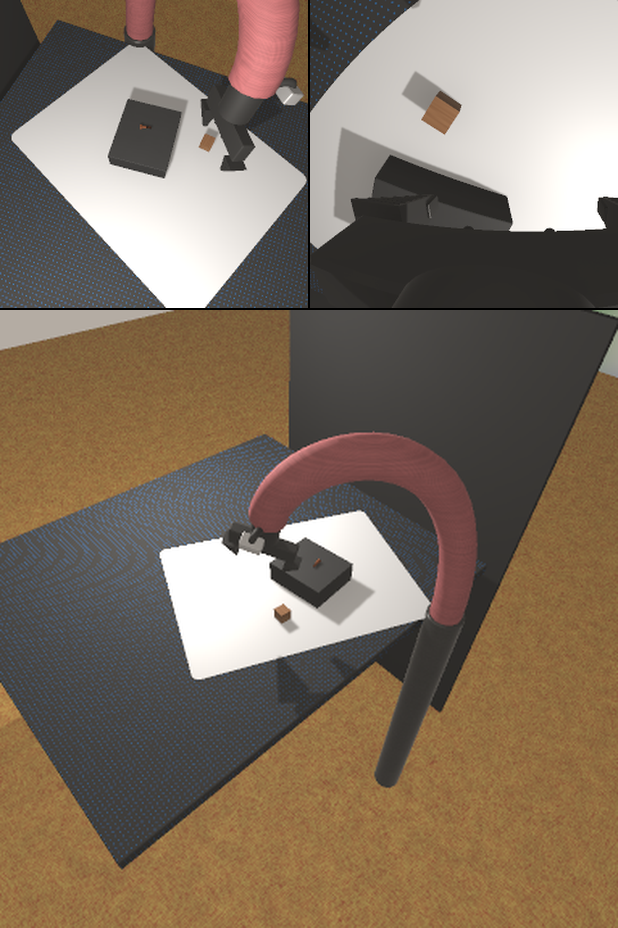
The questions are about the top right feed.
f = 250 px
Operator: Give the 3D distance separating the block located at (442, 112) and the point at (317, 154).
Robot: Roughly 0.195 metres
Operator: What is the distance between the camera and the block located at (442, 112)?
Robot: Roughly 0.236 metres
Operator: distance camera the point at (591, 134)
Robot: Roughly 0.266 metres
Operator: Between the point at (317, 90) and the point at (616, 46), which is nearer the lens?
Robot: The point at (616, 46)
